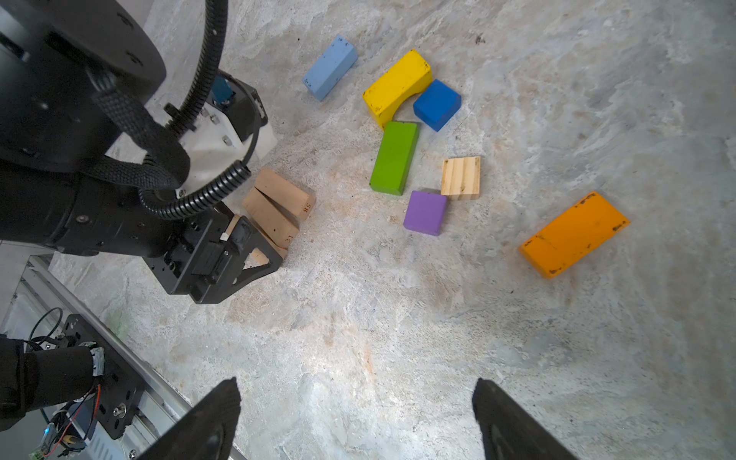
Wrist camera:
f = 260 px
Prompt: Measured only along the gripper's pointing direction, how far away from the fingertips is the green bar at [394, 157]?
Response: About 7 inches

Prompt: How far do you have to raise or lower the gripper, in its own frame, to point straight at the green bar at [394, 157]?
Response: Up by 2 inches

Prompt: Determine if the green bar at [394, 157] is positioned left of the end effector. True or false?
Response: False

